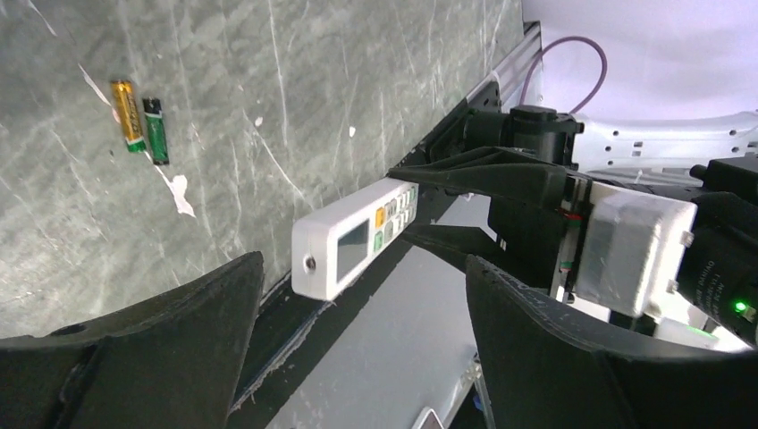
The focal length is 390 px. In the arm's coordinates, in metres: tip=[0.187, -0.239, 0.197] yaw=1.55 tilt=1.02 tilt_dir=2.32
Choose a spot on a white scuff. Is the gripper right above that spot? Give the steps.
White scuff: at (46, 24)
Spot straight below the gripper: (323, 249)
Error right in the picture ~ -0.050 m
Error up in the picture ~ 0.101 m
Picture right, in the arm's axes = (cos(yaw), sin(yaw)) = (cos(1.55), sin(1.55)) = (0.021, 1.000)
Picture up, in the arm's axes = (-sin(yaw), cos(yaw)) = (-1.000, 0.021)
Move = error right * picture right + error up * picture up = -0.050 * (0.021, 1.000) + 0.101 * (-1.000, 0.021) = (-0.102, -0.048) m
New position = tip + move = (0.187, -0.239) + (-0.102, -0.048) = (0.085, -0.287) m
Length of the move = sqrt((-0.102)**2 + (-0.048)**2) = 0.113 m
Lined up (within 0.02 m)? 0.113 >= 0.02, so no
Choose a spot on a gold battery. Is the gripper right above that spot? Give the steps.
Gold battery: at (122, 87)
Spot straight below the gripper: (323, 249)
Error right in the picture ~ -0.020 m
Error up in the picture ~ 0.072 m
Picture right, in the arm's axes = (cos(yaw), sin(yaw)) = (cos(1.55), sin(1.55)) = (0.021, 1.000)
Picture up, in the arm's axes = (-sin(yaw), cos(yaw)) = (-1.000, 0.021)
Move = error right * picture right + error up * picture up = -0.020 * (0.021, 1.000) + 0.072 * (-1.000, 0.021) = (-0.072, -0.018) m
New position = tip + move = (0.187, -0.239) + (-0.072, -0.018) = (0.115, -0.257) m
Length of the move = sqrt((-0.072)**2 + (-0.018)**2) = 0.074 m
Lined up (within 0.02 m)? 0.074 >= 0.02, so no
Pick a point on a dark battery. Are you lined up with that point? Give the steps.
Dark battery: at (151, 103)
Spot straight below the gripper: (323, 249)
Error right in the picture ~ -0.005 m
Error up in the picture ~ 0.063 m
Picture right, in the arm's axes = (cos(yaw), sin(yaw)) = (cos(1.55), sin(1.55)) = (0.021, 1.000)
Picture up, in the arm's axes = (-sin(yaw), cos(yaw)) = (-1.000, 0.021)
Move = error right * picture right + error up * picture up = -0.005 * (0.021, 1.000) + 0.063 * (-1.000, 0.021) = (-0.063, -0.004) m
New position = tip + move = (0.187, -0.239) + (-0.063, -0.004) = (0.124, -0.243) m
Length of the move = sqrt((-0.063)**2 + (-0.004)**2) = 0.063 m
Lined up (within 0.02 m)? 0.063 >= 0.02, so no
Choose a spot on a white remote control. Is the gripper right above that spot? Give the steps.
White remote control: at (346, 232)
Spot straight below the gripper: (323, 249)
Error right in the picture ~ 0.015 m
Error up in the picture ~ 0.004 m
Picture right, in the arm's axes = (cos(yaw), sin(yaw)) = (cos(1.55), sin(1.55)) = (0.021, 1.000)
Picture up, in the arm's axes = (-sin(yaw), cos(yaw)) = (-1.000, 0.021)
Move = error right * picture right + error up * picture up = 0.015 * (0.021, 1.000) + 0.004 * (-1.000, 0.021) = (-0.004, 0.015) m
New position = tip + move = (0.187, -0.239) + (-0.004, 0.015) = (0.183, -0.224) m
Length of the move = sqrt((-0.004)**2 + 0.015**2) = 0.016 m
Lined up (within 0.02 m)? 0.016 < 0.02, so yes
